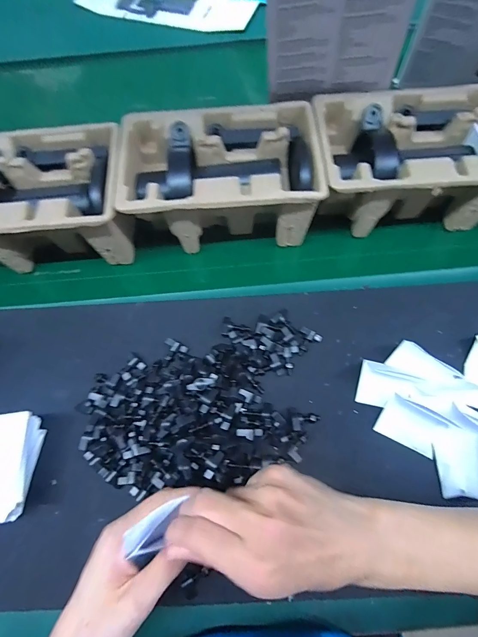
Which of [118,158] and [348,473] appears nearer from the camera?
[348,473]

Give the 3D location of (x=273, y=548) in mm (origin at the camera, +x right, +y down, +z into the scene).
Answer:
(18, 120, 172)

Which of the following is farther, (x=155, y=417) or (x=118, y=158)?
(x=118, y=158)

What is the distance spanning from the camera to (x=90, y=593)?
0.212 m

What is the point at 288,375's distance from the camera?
1.221 feet

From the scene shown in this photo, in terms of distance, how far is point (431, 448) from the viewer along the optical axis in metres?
0.334

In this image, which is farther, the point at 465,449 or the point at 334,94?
the point at 334,94

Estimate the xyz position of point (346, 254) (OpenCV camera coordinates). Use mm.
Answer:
(153, -91, 470)

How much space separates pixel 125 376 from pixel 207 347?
96 mm

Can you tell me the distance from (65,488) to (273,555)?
0.256 meters

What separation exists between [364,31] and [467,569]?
47.7 cm

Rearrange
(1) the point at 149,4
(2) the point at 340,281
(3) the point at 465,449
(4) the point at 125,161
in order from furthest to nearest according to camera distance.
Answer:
(1) the point at 149,4 → (2) the point at 340,281 → (4) the point at 125,161 → (3) the point at 465,449

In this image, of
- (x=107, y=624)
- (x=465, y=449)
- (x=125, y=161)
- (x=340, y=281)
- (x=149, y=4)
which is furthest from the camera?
(x=149, y=4)

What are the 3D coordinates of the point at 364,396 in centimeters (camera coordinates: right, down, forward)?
(13.4, 8.4, 35.4)

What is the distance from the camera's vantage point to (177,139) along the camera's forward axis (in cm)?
40.0

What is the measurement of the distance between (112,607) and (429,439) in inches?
12.20

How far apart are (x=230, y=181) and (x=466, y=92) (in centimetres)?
30.9

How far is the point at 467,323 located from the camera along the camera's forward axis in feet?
1.263

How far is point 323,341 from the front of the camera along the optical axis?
15.03 inches

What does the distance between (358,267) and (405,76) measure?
320 millimetres

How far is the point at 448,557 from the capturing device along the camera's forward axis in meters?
0.206

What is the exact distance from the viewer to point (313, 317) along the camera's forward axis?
0.394 metres

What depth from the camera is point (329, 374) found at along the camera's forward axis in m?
0.371
